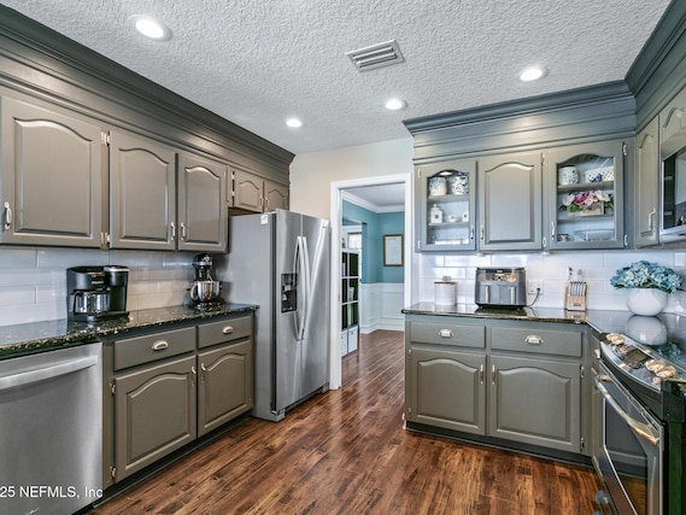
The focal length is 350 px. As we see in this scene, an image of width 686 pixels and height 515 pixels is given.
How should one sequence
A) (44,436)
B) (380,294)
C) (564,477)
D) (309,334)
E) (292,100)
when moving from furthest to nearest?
(380,294) → (309,334) → (292,100) → (564,477) → (44,436)

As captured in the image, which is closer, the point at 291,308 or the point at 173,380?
the point at 173,380

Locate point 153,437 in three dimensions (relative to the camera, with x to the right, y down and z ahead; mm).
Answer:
(-1115, 1063, 2136)

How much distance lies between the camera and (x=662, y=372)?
1.11 metres

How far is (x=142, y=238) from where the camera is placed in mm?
2400

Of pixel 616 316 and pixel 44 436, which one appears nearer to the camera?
pixel 44 436

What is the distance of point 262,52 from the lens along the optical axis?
6.69 feet

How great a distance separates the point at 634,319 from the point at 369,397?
7.31 feet

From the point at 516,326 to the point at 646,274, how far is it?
86 cm

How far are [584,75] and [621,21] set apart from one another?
529 mm

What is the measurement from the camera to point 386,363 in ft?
14.8

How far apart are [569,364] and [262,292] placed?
2.27 meters

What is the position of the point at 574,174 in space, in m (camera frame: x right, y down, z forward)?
(1.70, -0.61, 2.52)

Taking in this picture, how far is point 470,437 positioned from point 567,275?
1441 millimetres

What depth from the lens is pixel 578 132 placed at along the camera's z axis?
8.05 ft

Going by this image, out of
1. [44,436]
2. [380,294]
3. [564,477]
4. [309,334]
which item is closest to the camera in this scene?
[44,436]

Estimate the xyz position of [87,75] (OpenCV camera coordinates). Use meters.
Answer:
(-1.46, -1.05, 2.09)

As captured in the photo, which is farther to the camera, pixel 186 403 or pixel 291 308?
pixel 291 308

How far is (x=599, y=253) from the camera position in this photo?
2.61m

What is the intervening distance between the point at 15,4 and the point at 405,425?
3.34m

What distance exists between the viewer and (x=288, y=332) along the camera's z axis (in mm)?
3029

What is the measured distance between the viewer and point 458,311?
2.55m

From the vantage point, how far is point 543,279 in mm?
2783
